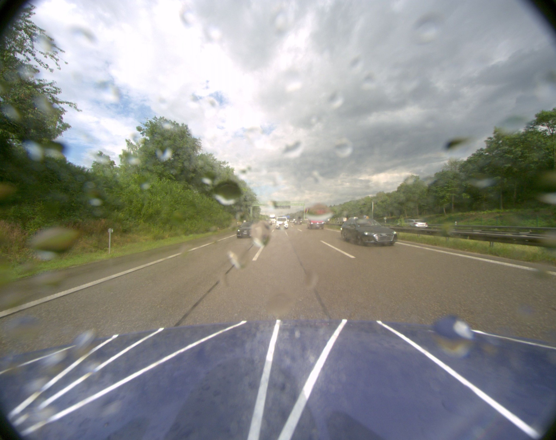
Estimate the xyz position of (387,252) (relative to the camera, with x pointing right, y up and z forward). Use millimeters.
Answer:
(5051, -1383, 9077)

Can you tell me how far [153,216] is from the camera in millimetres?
17960

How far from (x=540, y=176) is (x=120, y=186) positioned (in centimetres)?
6903

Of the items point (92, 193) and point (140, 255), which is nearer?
point (140, 255)

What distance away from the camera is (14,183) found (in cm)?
1159

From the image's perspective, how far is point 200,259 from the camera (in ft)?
28.2

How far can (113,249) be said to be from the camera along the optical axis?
12.7 meters

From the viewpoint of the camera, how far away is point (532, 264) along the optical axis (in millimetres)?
5821

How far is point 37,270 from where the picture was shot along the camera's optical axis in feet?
24.2

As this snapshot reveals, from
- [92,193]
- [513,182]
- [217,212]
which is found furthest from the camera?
[513,182]

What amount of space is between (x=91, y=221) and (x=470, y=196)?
8157 cm

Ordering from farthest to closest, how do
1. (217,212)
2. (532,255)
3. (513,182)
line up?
1. (513,182)
2. (217,212)
3. (532,255)

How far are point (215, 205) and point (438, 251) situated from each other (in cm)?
3663

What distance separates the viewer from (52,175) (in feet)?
46.5

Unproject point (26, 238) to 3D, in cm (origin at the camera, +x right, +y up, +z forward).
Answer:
(-1221, -77, 943)

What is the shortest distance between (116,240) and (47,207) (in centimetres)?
383

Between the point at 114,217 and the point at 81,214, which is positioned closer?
the point at 81,214

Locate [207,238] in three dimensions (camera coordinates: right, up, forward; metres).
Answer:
(-7.11, -1.61, 19.49)

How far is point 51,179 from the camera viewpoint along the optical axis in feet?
44.1

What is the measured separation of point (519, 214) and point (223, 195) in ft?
169

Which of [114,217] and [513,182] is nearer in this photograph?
[114,217]

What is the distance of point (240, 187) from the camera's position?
5675 cm

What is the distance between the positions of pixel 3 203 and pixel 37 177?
13.7 feet
